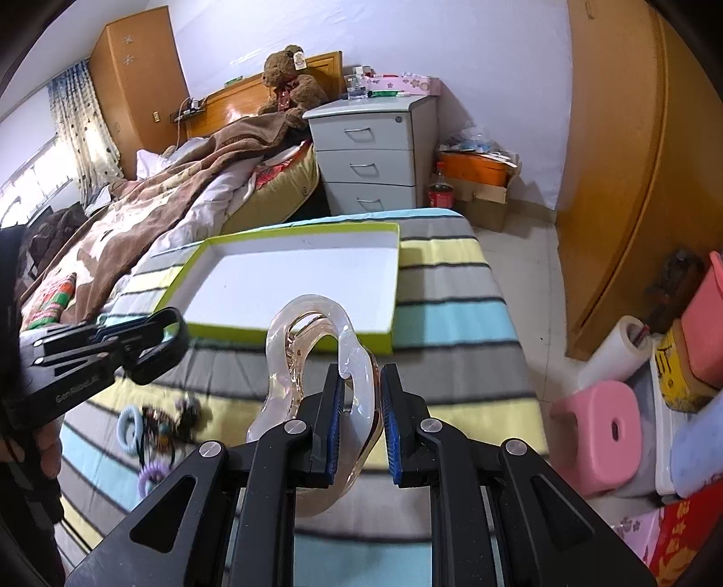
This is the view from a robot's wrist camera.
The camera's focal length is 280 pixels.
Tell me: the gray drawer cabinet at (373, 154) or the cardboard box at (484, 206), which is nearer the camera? the gray drawer cabinet
